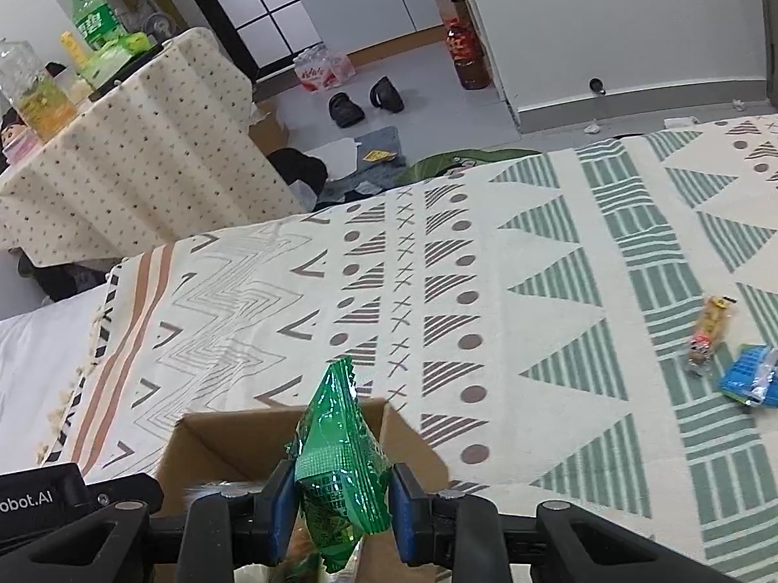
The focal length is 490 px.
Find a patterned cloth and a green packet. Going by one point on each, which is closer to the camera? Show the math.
Patterned cloth: pixel (162, 162), depth ~ 72.0 cm
Green packet: pixel (340, 468), depth ~ 12.2 cm
Comparison: 12.2 < 72.0
Closer to the camera: green packet
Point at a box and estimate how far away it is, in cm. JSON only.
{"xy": [231, 444], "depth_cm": 31.0}
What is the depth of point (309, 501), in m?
0.126
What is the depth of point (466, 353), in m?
0.356
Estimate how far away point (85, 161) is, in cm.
65.2
